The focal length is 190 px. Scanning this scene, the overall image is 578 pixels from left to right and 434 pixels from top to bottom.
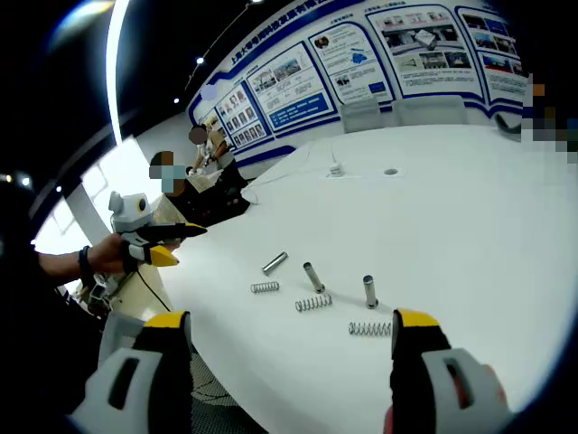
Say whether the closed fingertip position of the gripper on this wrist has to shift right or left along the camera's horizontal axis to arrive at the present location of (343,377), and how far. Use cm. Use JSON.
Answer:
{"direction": "right", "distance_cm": 5.3}

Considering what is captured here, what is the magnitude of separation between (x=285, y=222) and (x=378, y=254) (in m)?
0.26

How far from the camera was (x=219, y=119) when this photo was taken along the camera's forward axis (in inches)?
130.11

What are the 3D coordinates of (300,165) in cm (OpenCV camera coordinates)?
(3.6, -27.2, 84.7)

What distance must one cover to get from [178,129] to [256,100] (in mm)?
2613

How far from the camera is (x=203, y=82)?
8.917ft

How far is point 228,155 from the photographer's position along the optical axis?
2383 mm

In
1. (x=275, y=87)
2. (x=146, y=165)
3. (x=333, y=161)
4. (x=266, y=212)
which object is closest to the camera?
(x=266, y=212)

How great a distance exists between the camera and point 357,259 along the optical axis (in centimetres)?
29.0

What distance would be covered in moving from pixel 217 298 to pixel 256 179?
2.356 ft

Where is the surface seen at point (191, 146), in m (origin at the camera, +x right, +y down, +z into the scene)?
(-2.555, -1.940, 4.020)

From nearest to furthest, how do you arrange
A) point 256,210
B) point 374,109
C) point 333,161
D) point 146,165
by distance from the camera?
point 256,210
point 333,161
point 374,109
point 146,165

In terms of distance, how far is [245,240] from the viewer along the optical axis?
0.49 meters

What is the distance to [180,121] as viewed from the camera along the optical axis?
12.137 feet

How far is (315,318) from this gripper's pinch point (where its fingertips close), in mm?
133

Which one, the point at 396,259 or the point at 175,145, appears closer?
the point at 396,259

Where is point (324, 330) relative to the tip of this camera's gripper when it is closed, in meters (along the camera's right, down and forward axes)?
(0.037, 0.076, 0.090)

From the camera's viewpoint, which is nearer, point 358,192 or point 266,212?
point 358,192

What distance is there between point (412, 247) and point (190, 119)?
5371mm

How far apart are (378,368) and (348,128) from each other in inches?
81.56

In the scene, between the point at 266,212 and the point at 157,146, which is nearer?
the point at 266,212

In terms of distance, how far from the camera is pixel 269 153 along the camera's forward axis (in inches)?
125.39

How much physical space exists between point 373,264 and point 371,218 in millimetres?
118

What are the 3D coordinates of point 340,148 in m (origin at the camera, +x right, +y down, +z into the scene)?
(0.223, -0.353, 0.824)

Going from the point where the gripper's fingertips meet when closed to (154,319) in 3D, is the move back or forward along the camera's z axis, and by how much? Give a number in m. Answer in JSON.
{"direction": "back", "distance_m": 0.053}

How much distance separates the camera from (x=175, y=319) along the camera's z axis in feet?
0.26

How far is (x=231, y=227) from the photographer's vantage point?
599 millimetres
